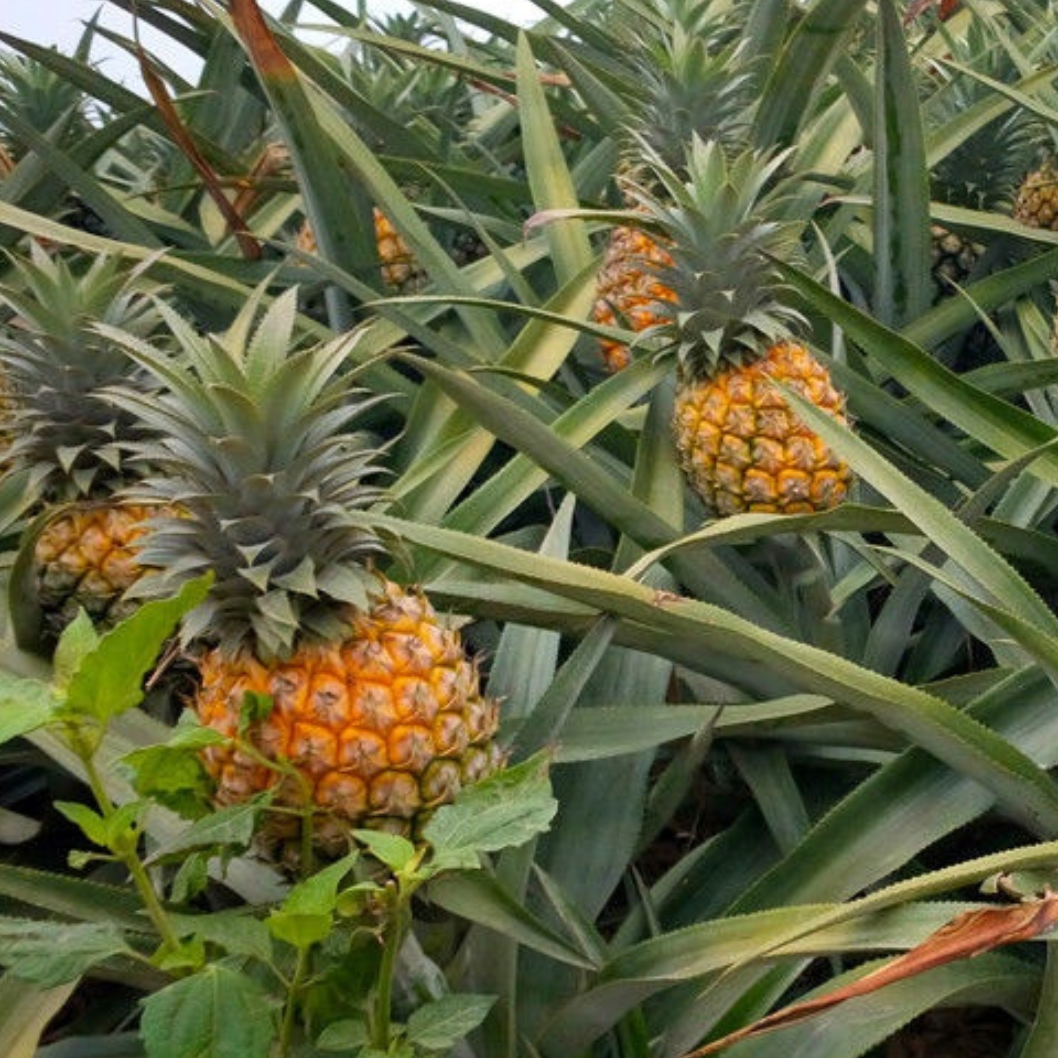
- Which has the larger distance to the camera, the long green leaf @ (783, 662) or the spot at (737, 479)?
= spot at (737, 479)
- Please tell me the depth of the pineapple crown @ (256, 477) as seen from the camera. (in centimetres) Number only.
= 99.7
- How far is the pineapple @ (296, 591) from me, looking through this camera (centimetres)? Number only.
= 100.6
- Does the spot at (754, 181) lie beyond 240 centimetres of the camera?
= no
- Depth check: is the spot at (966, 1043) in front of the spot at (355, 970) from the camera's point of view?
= no
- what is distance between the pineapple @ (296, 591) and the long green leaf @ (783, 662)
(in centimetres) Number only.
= 21.5
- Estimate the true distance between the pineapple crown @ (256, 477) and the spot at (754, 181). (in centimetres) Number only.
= 35.7
